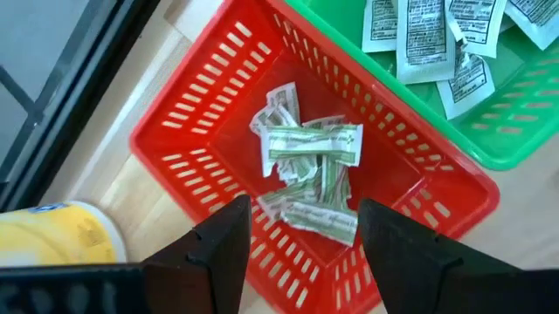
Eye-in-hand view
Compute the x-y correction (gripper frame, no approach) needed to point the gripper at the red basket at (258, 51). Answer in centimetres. 2.5 centimetres to the left / 5.9 centimetres up.
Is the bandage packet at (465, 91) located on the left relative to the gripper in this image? Nope.
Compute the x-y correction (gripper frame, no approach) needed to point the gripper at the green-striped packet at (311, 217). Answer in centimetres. 0.8 centimetres to the right / 3.7 centimetres down.
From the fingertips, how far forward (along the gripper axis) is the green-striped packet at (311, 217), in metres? ~0.054 metres.
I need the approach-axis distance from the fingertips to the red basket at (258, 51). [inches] ~3.6 inches.
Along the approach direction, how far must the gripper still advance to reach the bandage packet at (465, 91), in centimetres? ~5.7 centimetres.
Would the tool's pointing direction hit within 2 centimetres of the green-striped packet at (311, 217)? Nope.
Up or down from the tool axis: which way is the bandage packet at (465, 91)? Up.
